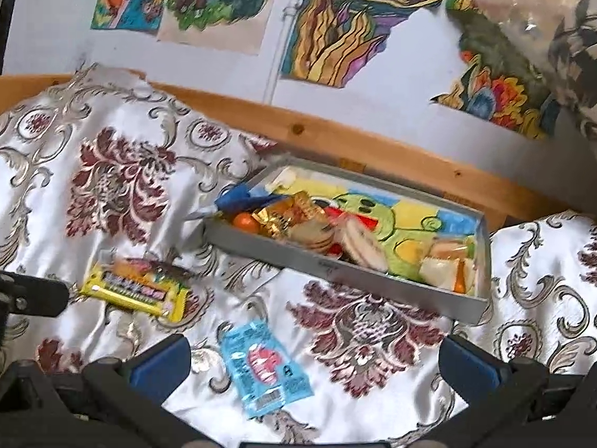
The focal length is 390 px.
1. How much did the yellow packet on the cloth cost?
The photo can't tell me that.
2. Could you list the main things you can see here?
Tray of snacks, loose packets, patterned cloth, colourful pictures, gripper
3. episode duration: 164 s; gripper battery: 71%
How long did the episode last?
164 s
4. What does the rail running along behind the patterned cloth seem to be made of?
Wood
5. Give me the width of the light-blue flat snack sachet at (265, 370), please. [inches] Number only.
2.2
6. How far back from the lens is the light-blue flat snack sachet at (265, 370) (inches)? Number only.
13.2
